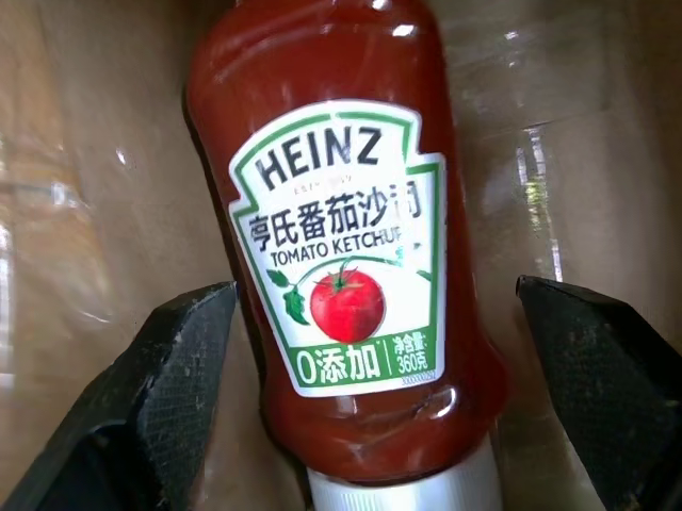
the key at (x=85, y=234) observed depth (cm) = no key visible
